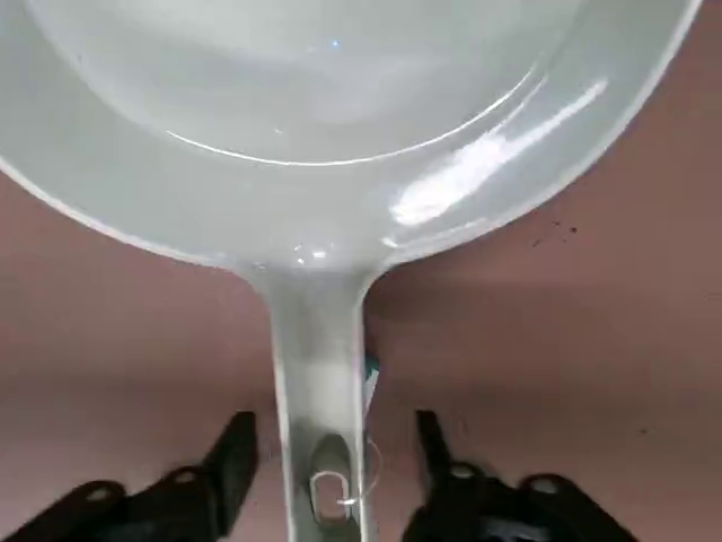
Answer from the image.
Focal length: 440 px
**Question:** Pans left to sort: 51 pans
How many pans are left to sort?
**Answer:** There are 51 pans left to sort.

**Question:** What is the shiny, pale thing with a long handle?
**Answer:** a pan or pan-shaped utensil

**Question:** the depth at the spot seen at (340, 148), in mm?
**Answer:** 179 mm.

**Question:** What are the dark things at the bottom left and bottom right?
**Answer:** gripper fingers

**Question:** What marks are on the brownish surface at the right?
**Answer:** small dark specks

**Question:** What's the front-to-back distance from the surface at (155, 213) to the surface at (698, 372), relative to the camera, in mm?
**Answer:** 99 mm.

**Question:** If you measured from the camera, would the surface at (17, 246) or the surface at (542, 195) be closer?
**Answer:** The surface at (542, 195).

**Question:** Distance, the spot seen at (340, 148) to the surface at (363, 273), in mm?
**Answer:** 54 mm.

